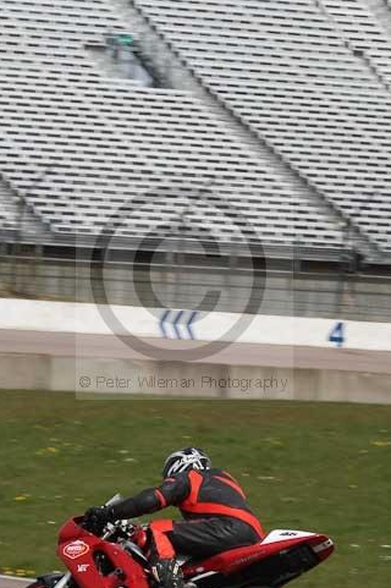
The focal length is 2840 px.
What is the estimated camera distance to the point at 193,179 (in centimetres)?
7006

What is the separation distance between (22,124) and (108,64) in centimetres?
494

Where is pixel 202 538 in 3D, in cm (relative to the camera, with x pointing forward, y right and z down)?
(1520, 4, 131)

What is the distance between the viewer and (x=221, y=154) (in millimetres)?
72249

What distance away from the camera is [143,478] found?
30594mm

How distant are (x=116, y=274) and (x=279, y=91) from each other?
14.3 metres

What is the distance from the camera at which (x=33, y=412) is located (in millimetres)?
37588

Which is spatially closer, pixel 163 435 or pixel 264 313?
pixel 163 435

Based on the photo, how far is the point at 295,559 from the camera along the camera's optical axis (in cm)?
1489

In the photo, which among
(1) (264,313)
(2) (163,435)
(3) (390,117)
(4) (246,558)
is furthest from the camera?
(3) (390,117)

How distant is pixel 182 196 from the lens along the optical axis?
68.9m

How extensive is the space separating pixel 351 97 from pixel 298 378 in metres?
35.7

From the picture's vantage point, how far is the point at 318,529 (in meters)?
26.5

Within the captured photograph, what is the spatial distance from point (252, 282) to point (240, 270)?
413 mm

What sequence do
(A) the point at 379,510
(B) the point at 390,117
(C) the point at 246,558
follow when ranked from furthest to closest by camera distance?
(B) the point at 390,117 → (A) the point at 379,510 → (C) the point at 246,558

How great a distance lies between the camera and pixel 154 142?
71930 millimetres

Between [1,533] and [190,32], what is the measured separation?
52.4 metres

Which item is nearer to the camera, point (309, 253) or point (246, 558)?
point (246, 558)

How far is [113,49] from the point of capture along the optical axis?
75610 mm

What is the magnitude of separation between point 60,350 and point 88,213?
17338 millimetres

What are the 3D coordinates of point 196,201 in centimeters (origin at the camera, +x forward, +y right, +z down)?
(6881, 1, -225)

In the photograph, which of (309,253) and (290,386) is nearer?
(290,386)

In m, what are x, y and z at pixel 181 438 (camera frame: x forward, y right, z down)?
(34.88, -0.17, 1.77)
